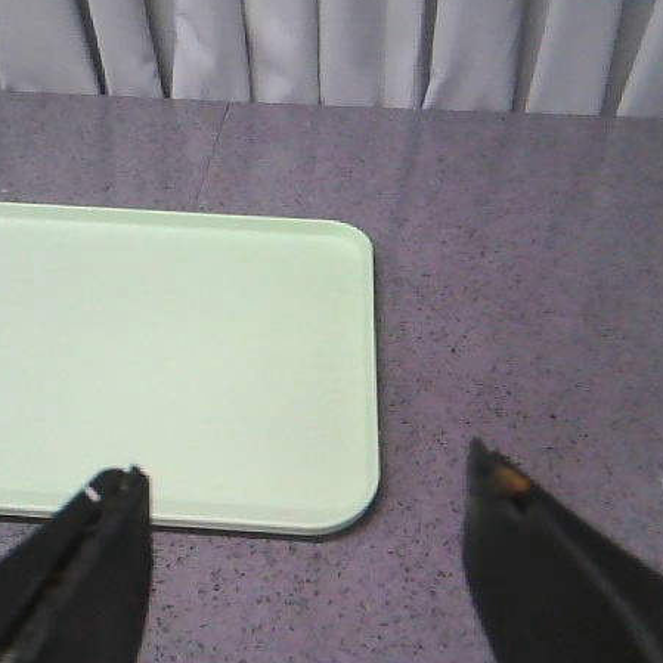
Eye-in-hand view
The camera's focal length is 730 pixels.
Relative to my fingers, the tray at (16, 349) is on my left.
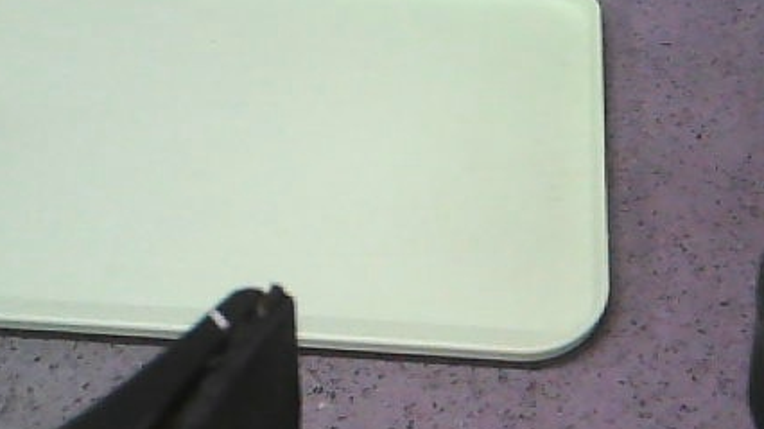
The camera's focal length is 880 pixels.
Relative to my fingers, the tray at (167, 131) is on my left.
